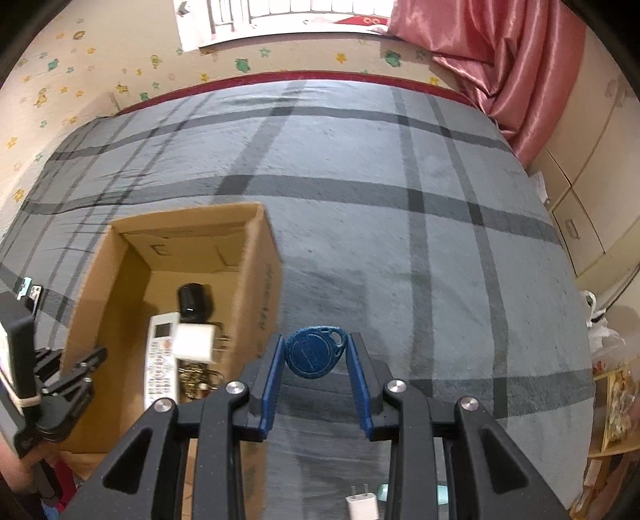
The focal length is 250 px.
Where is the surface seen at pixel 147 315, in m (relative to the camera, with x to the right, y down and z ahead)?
(-0.237, 0.053, 0.284)

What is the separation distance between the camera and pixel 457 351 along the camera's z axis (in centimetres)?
24.8

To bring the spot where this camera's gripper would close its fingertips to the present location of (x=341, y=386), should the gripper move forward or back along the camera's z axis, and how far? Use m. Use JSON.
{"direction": "forward", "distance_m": 0.110}

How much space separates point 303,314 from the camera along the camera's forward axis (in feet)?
0.918

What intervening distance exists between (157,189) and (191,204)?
0.135 metres

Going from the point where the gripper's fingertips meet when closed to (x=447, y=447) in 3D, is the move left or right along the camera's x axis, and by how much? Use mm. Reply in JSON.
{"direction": "right", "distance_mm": 42}

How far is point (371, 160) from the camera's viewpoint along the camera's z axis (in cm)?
41.8

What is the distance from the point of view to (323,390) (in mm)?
237

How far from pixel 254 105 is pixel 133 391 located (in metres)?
0.717

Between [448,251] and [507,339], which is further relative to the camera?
[448,251]

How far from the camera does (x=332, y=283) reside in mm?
298

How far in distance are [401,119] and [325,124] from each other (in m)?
0.198

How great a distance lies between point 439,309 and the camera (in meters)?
0.275

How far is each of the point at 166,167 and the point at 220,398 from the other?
0.580m

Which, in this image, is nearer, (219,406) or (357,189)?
(219,406)

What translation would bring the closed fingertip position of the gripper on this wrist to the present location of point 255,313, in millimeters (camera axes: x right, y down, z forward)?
(-49, -7, 63)

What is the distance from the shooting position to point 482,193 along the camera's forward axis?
1.242 feet

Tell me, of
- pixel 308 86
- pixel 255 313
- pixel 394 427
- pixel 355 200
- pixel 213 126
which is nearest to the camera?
pixel 394 427

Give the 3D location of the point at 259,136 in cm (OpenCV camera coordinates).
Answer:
(-12.7, -31.4, 47.5)

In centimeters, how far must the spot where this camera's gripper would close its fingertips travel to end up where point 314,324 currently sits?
14.6

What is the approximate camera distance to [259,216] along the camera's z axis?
0.671ft

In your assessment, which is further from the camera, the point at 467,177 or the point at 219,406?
the point at 467,177

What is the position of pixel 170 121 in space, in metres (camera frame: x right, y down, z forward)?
(-0.468, -0.504, 0.571)

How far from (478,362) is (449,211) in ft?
0.795

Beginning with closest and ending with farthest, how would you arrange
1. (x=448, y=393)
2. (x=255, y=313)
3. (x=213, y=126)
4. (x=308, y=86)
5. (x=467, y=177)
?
(x=255, y=313)
(x=448, y=393)
(x=467, y=177)
(x=213, y=126)
(x=308, y=86)

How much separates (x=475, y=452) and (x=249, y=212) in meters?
0.230

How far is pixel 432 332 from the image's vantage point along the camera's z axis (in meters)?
0.262
